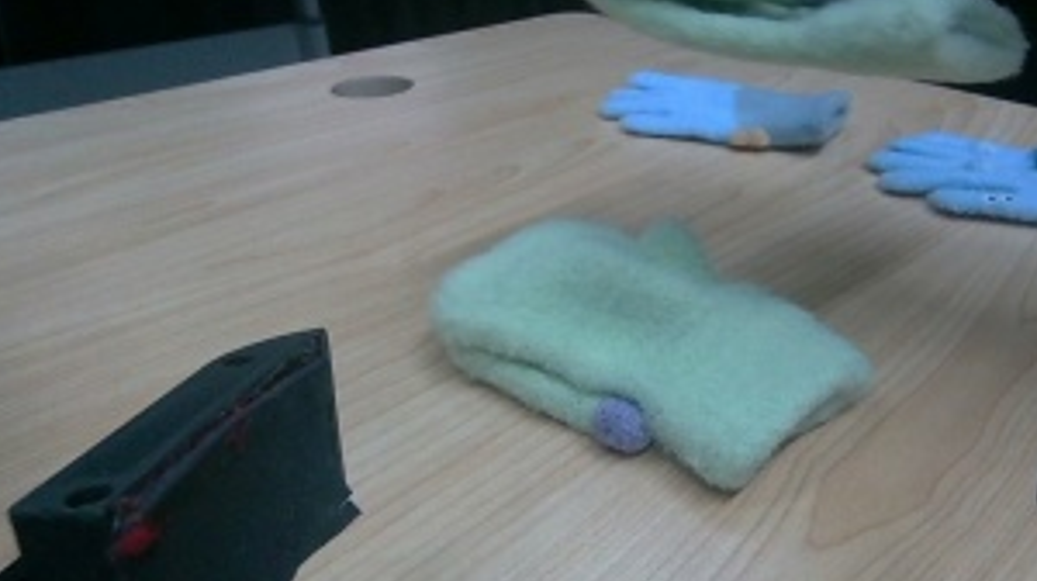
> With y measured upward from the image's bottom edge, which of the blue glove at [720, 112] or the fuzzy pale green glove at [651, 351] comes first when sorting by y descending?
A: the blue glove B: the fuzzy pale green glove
A
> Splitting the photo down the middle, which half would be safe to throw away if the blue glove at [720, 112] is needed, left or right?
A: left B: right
A
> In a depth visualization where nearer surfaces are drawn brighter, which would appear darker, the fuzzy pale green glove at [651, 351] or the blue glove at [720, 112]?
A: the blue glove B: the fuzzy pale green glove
A
